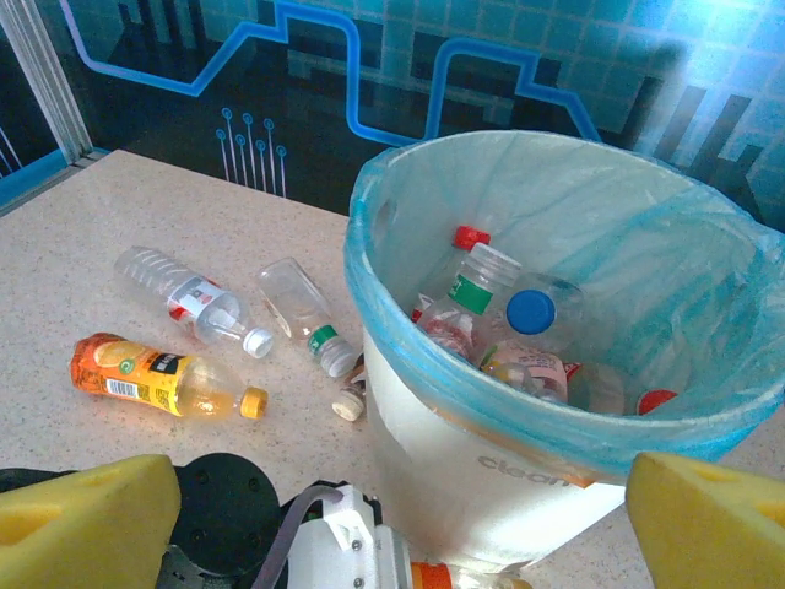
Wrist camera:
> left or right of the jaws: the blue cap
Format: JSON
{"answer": "right"}
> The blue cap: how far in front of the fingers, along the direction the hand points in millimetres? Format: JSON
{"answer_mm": 219}
